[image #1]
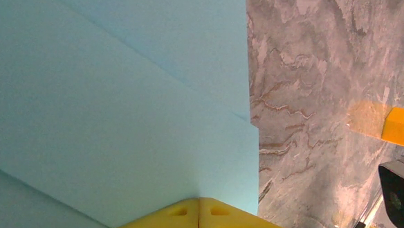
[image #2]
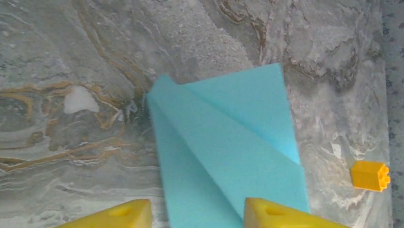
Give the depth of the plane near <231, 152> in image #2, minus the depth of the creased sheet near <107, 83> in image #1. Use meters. 0.115 meters
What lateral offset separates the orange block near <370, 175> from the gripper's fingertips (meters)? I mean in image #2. 0.260 meters right
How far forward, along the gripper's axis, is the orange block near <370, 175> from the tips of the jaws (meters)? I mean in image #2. 0.254 meters
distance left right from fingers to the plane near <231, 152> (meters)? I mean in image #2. 0.022 meters right
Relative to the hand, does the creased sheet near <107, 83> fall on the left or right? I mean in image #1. left
